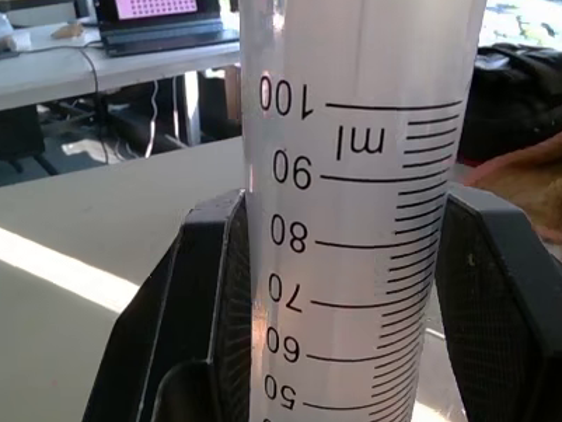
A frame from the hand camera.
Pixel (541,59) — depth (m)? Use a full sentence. From the lens, pixel (541,59) is about 0.526 m away.
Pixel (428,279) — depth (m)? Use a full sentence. From the lens, pixel (428,279) is about 0.088 m away.
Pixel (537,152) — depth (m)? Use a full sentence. From the lens, pixel (537,152) is about 0.488 m away.
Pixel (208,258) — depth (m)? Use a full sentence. From the lens, pixel (208,258) is about 0.073 m away.
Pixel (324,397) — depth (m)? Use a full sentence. From the lens, pixel (324,397) is about 0.091 m away.
